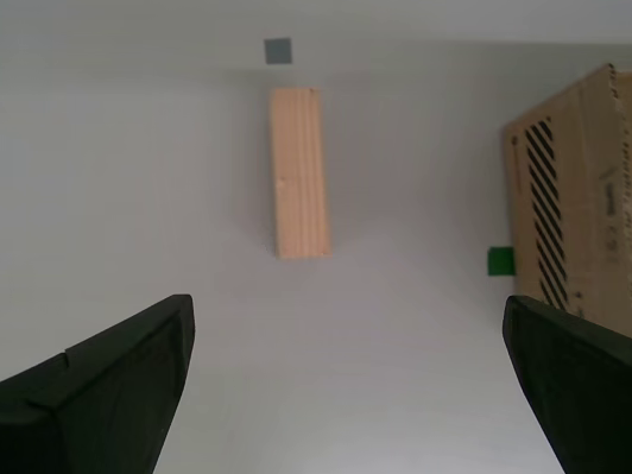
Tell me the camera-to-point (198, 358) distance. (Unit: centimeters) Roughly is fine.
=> 35
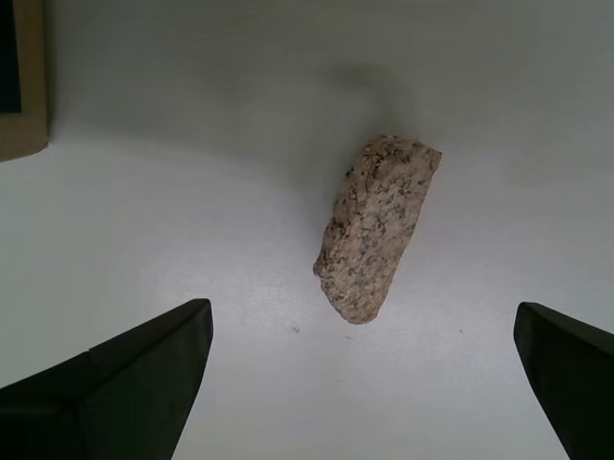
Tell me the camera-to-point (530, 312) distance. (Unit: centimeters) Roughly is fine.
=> 10
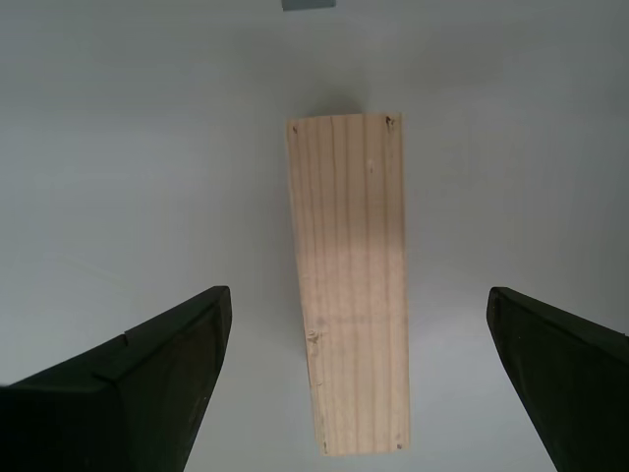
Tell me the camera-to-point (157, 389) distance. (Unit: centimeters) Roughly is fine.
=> 7
